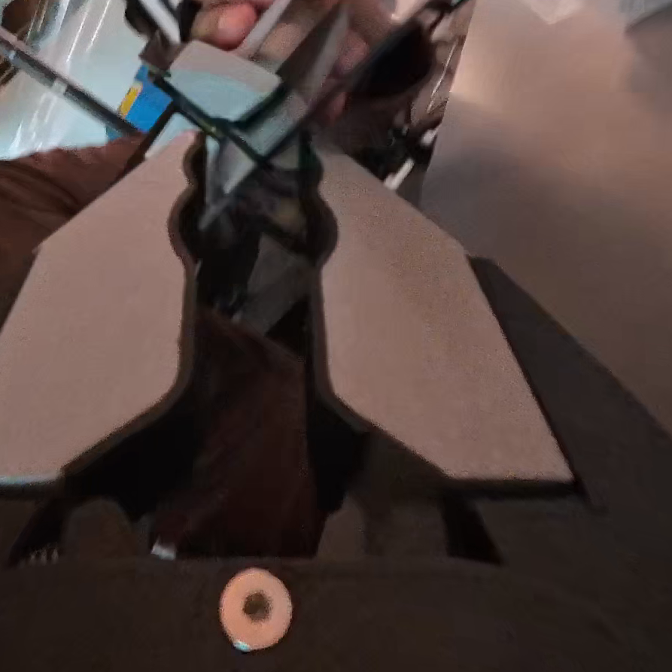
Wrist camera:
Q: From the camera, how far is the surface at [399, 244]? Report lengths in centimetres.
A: The surface at [399, 244] is at a depth of 10 centimetres.
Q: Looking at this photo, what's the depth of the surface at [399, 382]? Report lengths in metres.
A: The surface at [399, 382] appears at a camera distance of 0.08 metres.
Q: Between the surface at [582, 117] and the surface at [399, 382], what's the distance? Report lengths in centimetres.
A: As the crow flies, the surface at [582, 117] to the surface at [399, 382] is 28 centimetres.
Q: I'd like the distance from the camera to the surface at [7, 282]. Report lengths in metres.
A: The z-distance from the camera to the surface at [7, 282] is 0.08 metres.
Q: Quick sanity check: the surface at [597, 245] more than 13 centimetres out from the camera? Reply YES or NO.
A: YES
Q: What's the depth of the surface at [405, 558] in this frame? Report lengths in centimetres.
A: The surface at [405, 558] lies at roughly 6 centimetres from the camera.
